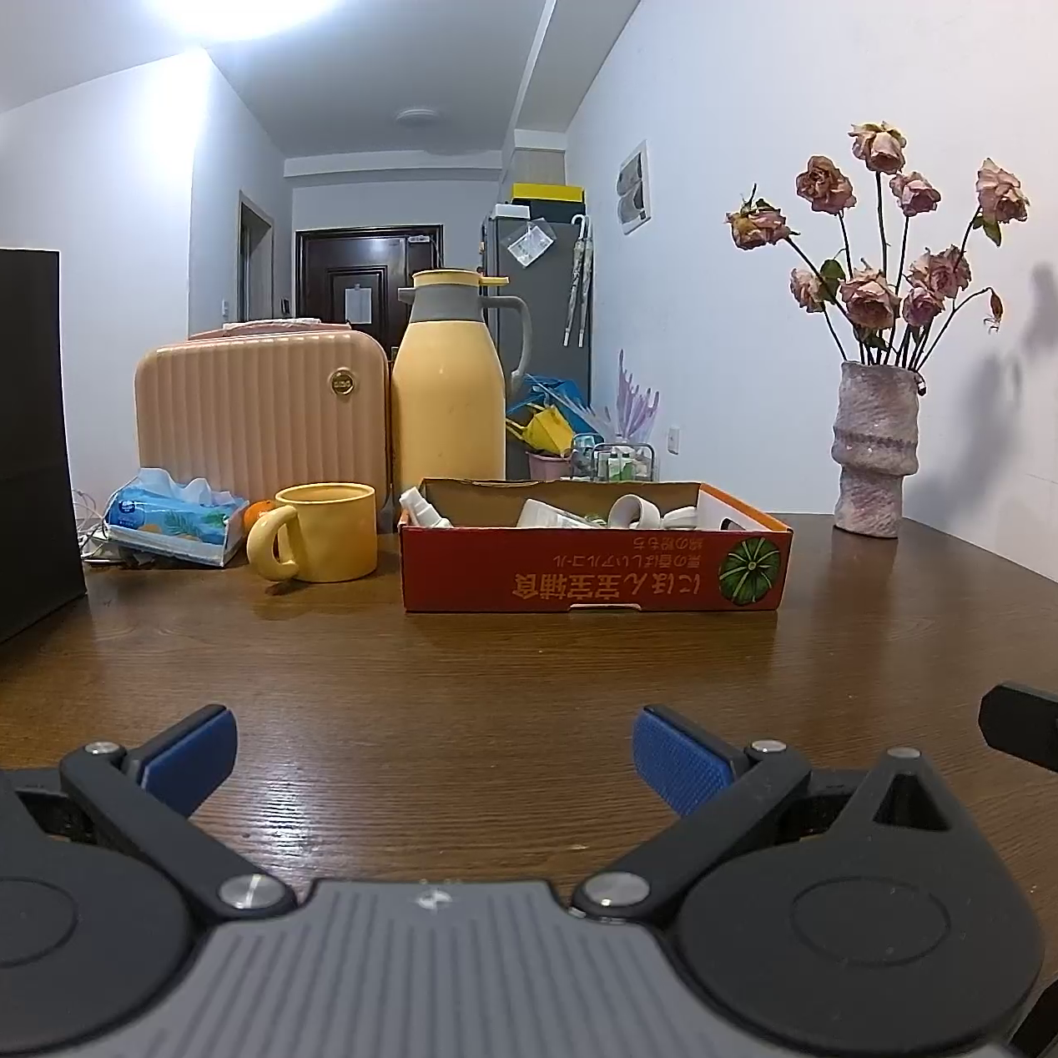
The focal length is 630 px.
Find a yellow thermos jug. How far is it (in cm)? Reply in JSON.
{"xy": [445, 370], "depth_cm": 68.0}
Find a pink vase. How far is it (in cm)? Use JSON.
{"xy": [877, 397], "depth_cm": 65.8}
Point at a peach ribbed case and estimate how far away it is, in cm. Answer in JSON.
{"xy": [251, 415], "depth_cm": 67.4}
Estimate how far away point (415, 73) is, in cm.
274.8
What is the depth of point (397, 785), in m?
0.28
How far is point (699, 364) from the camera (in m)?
1.78
